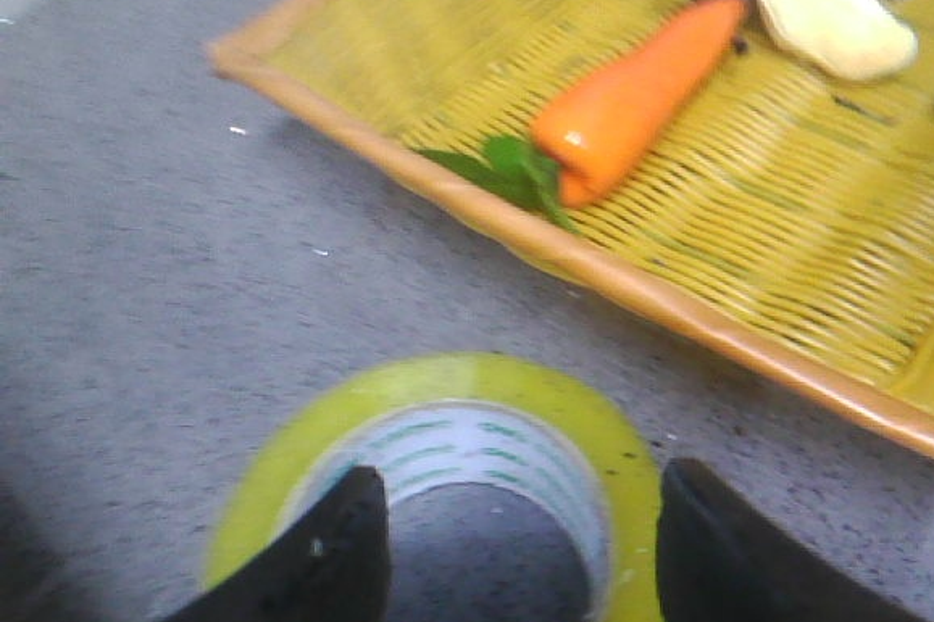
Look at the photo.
[INFO] jaw alignment to the yellow basket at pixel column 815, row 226 (centimeters; count right and down as positive): (+11.5, -0.3)
[INFO] jaw alignment to the orange carrot (centimeters; use signs: + is right and down): (+3.4, -4.2)
[INFO] gripper approach distance the tape (centimeters): 9.7
